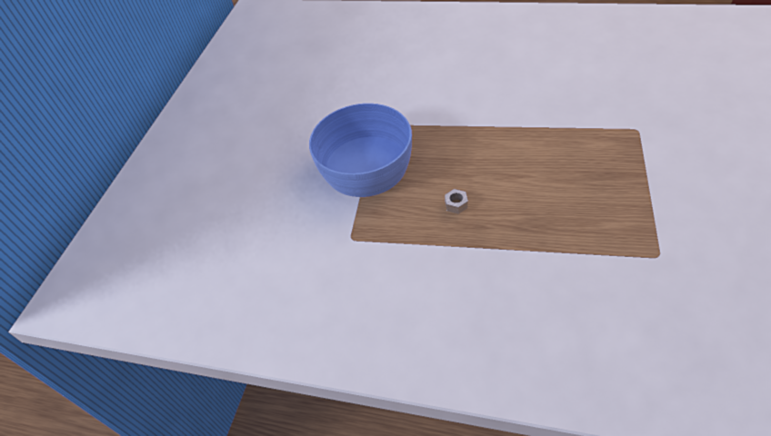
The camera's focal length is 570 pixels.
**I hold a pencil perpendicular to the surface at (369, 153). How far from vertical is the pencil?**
0°.

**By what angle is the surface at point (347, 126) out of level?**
78°.

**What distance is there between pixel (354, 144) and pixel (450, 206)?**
181 mm.

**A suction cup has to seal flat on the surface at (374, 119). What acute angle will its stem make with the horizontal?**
10°.

